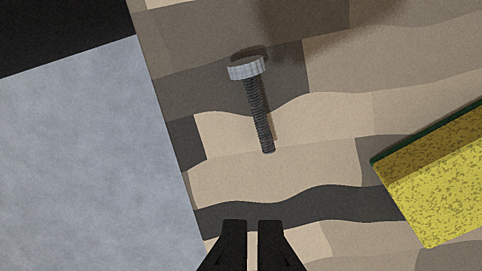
Q: how to center the jaws on the bolt? left or right, up or down, how much
a. left by 0.5 centimeters, up by 3.7 centimeters
b. left by 0.5 centimeters, down by 3.7 centimeters
A: a
Q: How far to go forward till I'm level with the bolt?
a. 6.6 centimeters
b. 10.8 centimeters
A: b
Q: Could you work out how far sideways the hand has to go to line up with the spot at pixel (365, 176)?
a. right by 8.8 centimeters
b. left by 8.8 centimeters
A: a
Q: Please report the left/right offset of the sponge from the gripper.
a. left by 11.7 centimeters
b. right by 11.7 centimeters
A: b
